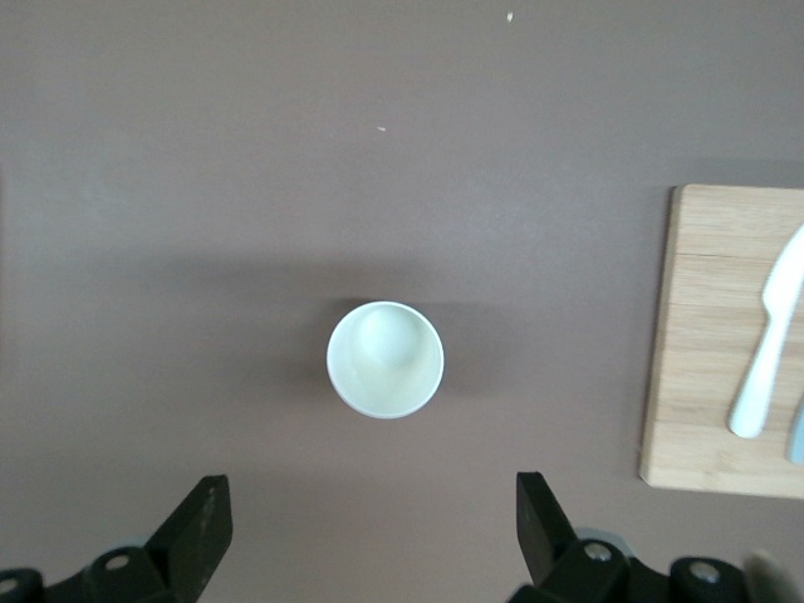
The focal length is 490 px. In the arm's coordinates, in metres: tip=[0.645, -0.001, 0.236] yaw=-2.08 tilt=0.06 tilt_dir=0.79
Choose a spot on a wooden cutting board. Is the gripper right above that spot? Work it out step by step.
Wooden cutting board: at (721, 339)
Spot straight below the gripper: (405, 349)
Error right in the picture ≈ 0.244 m
Error up in the picture ≈ 0.009 m
Picture right, in the arm's axes = (cos(yaw), sin(yaw)) = (cos(-2.08), sin(-2.08)) = (-0.487, -0.873)
Picture up, in the arm's axes = (-sin(yaw), cos(yaw)) = (0.873, -0.487)
Move = error right · picture right + error up · picture up = 0.244 · (-0.487, -0.873) + 0.009 · (0.873, -0.487) = (-0.111, -0.217) m
Target = tip + move = (0.645, -0.001) + (-0.111, -0.217) = (0.534, -0.218) m
Length of the move = √((-0.111)² + (-0.217)²) = 0.244 m
Lined up (within 0.02 m)? 0.244 ≥ 0.02, so no
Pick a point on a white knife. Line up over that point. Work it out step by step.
White knife: at (769, 334)
Spot straight below the gripper: (405, 349)
Error right in the picture ≈ 0.276 m
Error up in the picture ≈ 0.014 m
Picture right, in the arm's axes = (cos(yaw), sin(yaw)) = (cos(-2.08), sin(-2.08)) = (-0.487, -0.873)
Picture up, in the arm's axes = (-sin(yaw), cos(yaw)) = (0.873, -0.487)
Move = error right · picture right + error up · picture up = 0.276 · (-0.487, -0.873) + 0.014 · (0.873, -0.487) = (-0.122, -0.248) m
Target = tip + move = (0.645, -0.001) + (-0.122, -0.248) = (0.523, -0.249) m
Length of the move = √((-0.122)² + (-0.248)²) = 0.276 m
Lined up already (within 0.02 m)? 0.276 ≥ 0.02, so no
